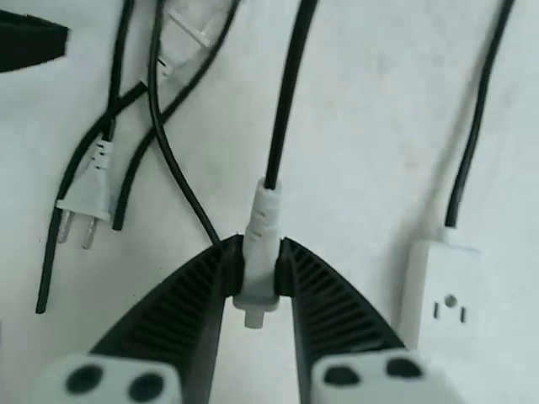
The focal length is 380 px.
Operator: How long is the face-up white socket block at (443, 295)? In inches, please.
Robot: About 2.0 inches.
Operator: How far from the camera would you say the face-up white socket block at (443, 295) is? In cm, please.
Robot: 17.8 centimetres, roughly.
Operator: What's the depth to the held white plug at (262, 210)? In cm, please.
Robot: 11.9 centimetres or so.
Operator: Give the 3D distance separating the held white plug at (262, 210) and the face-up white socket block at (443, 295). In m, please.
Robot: Roughly 0.110 metres in a straight line.
